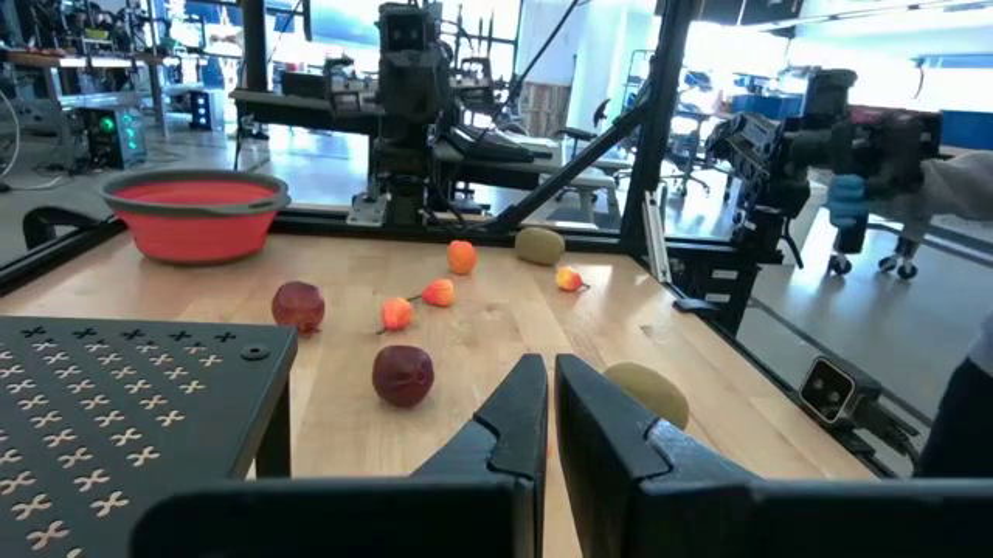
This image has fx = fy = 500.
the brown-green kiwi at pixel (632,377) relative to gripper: Right by 88 mm, down by 139 mm, forward by 234 mm.
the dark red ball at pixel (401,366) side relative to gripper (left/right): Left.
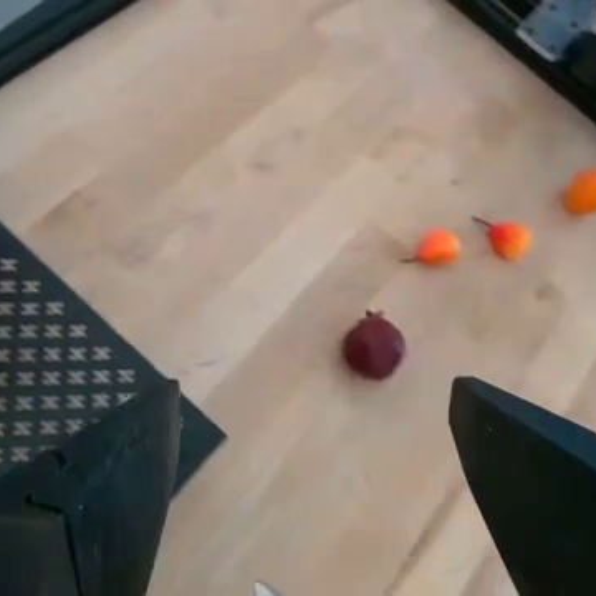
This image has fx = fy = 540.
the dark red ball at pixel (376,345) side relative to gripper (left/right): Right.
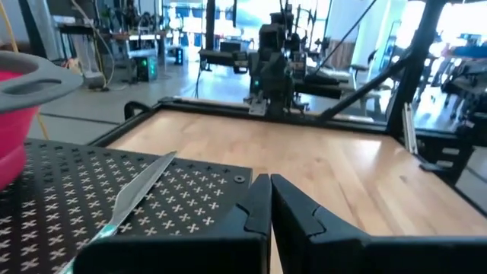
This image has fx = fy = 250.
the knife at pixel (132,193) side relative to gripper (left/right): Left.
